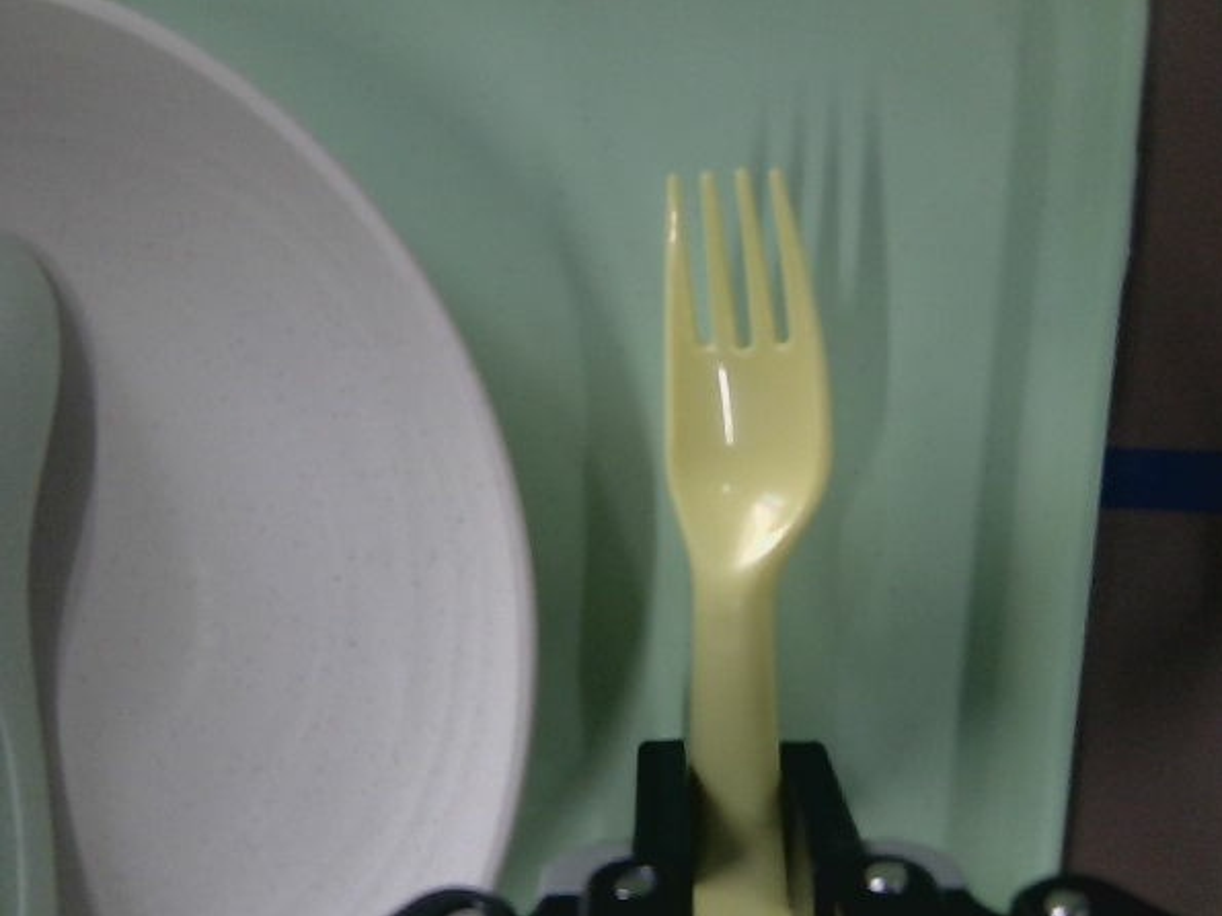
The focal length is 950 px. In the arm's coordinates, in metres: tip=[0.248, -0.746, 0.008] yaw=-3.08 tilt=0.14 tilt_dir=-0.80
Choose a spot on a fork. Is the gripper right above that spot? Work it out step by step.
Fork: pixel (746, 397)
Spot straight below the gripper: (732, 804)
Gap right in the image ≈ 0.003 m
Gap up in the image ≈ 0.068 m
Image right, in the arm's axes = (cos(yaw), sin(yaw)) = (cos(-3.08), sin(-3.08)) = (-0.998, -0.062)
Image up, in the arm's axes = (-sin(yaw), cos(yaw)) = (0.062, -0.998)
Move = gap right * image right + gap up * image up = 0.003 * (-0.998, -0.062) + 0.068 * (0.062, -0.998) = (0.001, -0.068) m
Target = tip + move = (0.248, -0.746) + (0.001, -0.068) = (0.249, -0.814) m
Length of the move = sqrt(0.001^2 + (-0.068)^2) = 0.068 m
Lined up (within 0.02 m)? 0.068 >= 0.02, so no
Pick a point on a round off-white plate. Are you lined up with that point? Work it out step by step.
Round off-white plate: pixel (280, 565)
Spot straight below the gripper: (732, 804)
Gap right in the image ≈ -0.078 m
Gap up in the image ≈ 0.041 m
Image right, in the arm's axes = (cos(yaw), sin(yaw)) = (cos(-3.08), sin(-3.08)) = (-0.998, -0.062)
Image up, in the arm's axes = (-sin(yaw), cos(yaw)) = (0.062, -0.998)
Move = gap right * image right + gap up * image up = -0.078 * (-0.998, -0.062) + 0.041 * (0.062, -0.998) = (0.080, -0.036) m
Target = tip + move = (0.248, -0.746) + (0.080, -0.036) = (0.328, -0.782) m
Length of the move = sqrt(0.080^2 + (-0.036)^2) = 0.088 m
Lined up (within 0.02 m)? 0.088 >= 0.02, so no
